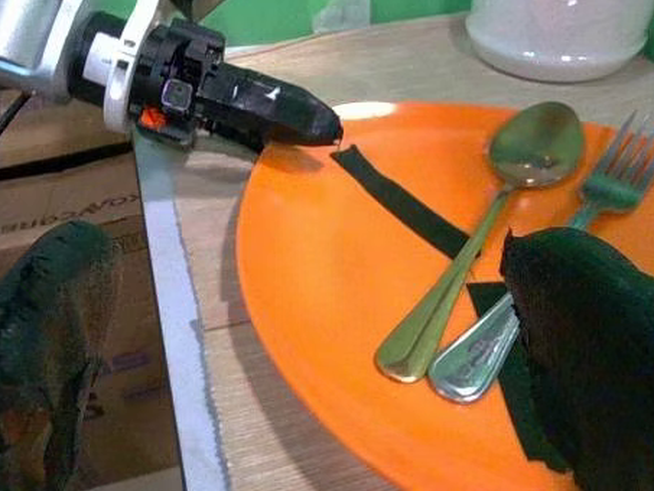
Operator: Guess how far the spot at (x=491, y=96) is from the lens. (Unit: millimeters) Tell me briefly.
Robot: Roughly 366 mm from the viewpoint.
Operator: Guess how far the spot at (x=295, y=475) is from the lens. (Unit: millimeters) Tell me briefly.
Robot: Roughly 191 mm from the viewpoint.
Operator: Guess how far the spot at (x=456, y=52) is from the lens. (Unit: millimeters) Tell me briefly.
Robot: Roughly 406 mm from the viewpoint.
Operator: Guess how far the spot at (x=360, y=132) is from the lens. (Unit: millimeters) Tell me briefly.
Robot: Roughly 315 mm from the viewpoint.
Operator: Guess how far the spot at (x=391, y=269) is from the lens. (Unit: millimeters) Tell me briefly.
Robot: Roughly 253 mm from the viewpoint.
